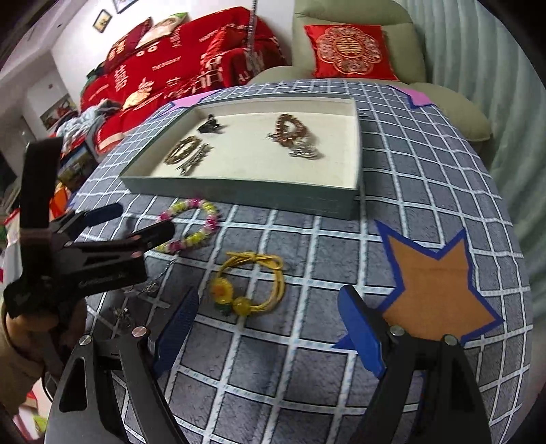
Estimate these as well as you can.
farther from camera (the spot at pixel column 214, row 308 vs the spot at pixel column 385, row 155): the spot at pixel column 385, row 155
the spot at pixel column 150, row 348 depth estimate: 65 mm
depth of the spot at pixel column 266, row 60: 962 mm
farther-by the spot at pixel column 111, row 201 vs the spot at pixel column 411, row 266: 127 mm
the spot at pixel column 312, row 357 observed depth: 115 mm
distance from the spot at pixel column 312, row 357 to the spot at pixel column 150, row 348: 96 mm
